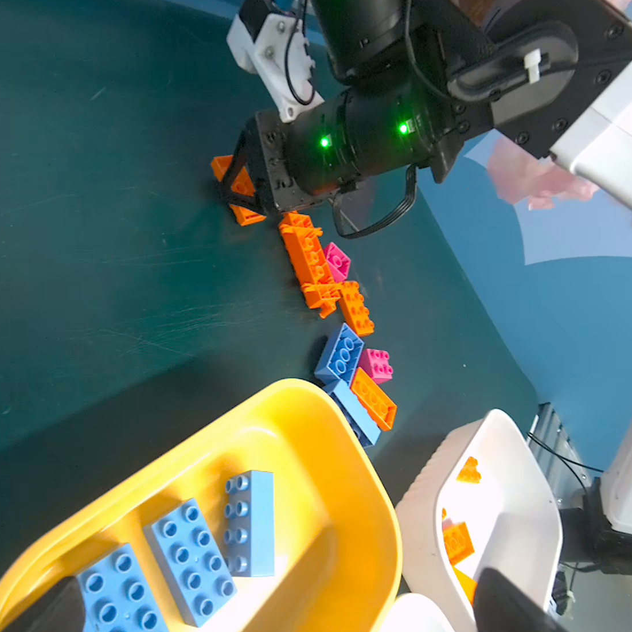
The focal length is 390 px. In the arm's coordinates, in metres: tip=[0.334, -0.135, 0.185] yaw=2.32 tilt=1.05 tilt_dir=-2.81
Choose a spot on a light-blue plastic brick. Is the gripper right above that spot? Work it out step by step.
Light-blue plastic brick: at (184, 545)
Where the gripper would land: (105, 582)
Offset right in the image ≈ 0.044 m
Offset up in the image ≈ 0.018 m
Image right, in the arm's axes = (cos(yaw), sin(yaw)) = (cos(2.32), sin(2.32)) = (-0.681, 0.732)
Image up, in the arm's axes = (-sin(yaw), cos(yaw)) = (-0.732, -0.681)
Move = offset right × image right + offset up × image up = 0.044 × (-0.681, 0.732) + 0.018 × (-0.732, -0.681) = (-0.043, 0.020) m
Target = tip + move = (0.334, -0.135) + (-0.043, 0.020) = (0.291, -0.115) m
Distance to move = √((-0.043)² + 0.020²) = 0.047 m
Lined up (within 0.02 m)? 0.047 ≥ 0.02, so no
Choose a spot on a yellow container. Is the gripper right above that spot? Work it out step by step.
Yellow container: at (299, 622)
Where the gripper would land: (105, 582)
Offset right in the image ≈ 0.144 m
Offset up in the image ≈ -0.027 m
Image right, in the arm's axes = (cos(yaw), sin(yaw)) = (cos(2.32), sin(2.32)) = (-0.681, 0.732)
Image up, in the arm's axes = (-sin(yaw), cos(yaw)) = (-0.732, -0.681)
Move = offset right × image right + offset up × image up = 0.144 × (-0.681, 0.732) + (-0.027) × (-0.732, -0.681) = (-0.078, 0.124) m
Target = tip + move = (0.334, -0.135) + (-0.078, 0.124) = (0.256, -0.011) m
Distance to move = √((-0.078)² + 0.124²) = 0.146 m
Lined up (within 0.02 m)? 0.146 ≥ 0.02, so no
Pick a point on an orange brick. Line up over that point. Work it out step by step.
Orange brick: at (356, 313)
Where the gripper would land: (105, 582)
Offset right in the image ≈ 0.231 m
Offset up in the image ≈ 0.248 m
Image right, in the arm's axes = (cos(yaw), sin(yaw)) = (cos(2.32), sin(2.32)) = (-0.681, 0.732)
Image up, in the arm's axes = (-sin(yaw), cos(yaw)) = (-0.732, -0.681)
Move = offset right × image right + offset up × image up = 0.231 × (-0.681, 0.732) + 0.248 × (-0.732, -0.681) = (-0.339, 0.000) m
Target = tip + move = (0.334, -0.135) + (-0.339, 0.000) = (-0.005, -0.135) m
Distance to move = √((-0.339)² + 0.000²) = 0.339 m
Already lined up (within 0.02 m)? 0.339 ≥ 0.02, so no
